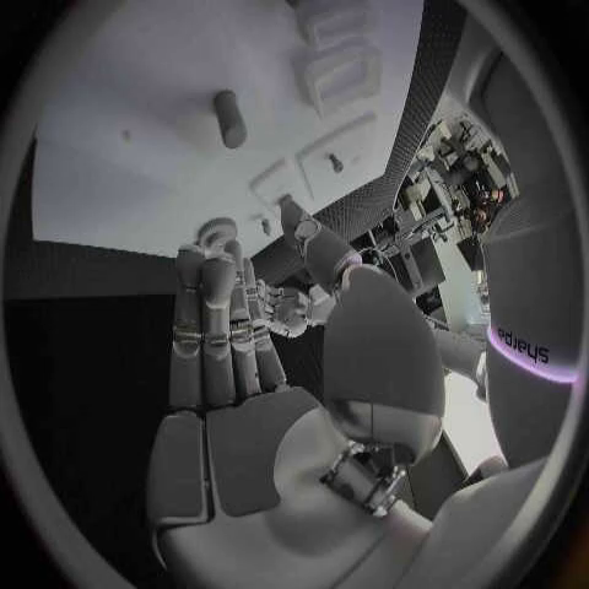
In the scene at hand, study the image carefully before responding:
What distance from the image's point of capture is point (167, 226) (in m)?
0.166

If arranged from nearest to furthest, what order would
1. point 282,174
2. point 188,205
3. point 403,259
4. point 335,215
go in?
1. point 188,205
2. point 282,174
3. point 335,215
4. point 403,259

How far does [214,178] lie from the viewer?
150 mm

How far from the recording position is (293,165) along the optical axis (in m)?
0.185

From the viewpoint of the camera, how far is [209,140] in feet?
0.363

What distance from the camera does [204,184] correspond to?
149 mm

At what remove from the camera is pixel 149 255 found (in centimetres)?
18.9

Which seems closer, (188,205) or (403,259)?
(188,205)

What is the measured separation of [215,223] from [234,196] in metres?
0.043

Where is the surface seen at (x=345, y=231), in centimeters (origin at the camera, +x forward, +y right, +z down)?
(52.8, 18.7, -16.9)

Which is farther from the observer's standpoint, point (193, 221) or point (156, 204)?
point (193, 221)

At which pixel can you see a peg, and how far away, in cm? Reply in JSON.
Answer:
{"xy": [228, 119], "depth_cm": 7.6}

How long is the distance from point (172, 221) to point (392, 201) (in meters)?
0.580

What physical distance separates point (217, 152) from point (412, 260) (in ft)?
4.349

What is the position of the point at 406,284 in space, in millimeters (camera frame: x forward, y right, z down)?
(1045, 863, -54)

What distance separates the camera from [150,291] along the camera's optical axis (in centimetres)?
27.1

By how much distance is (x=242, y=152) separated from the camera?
0.140 metres

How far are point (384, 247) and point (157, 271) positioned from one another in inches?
51.04
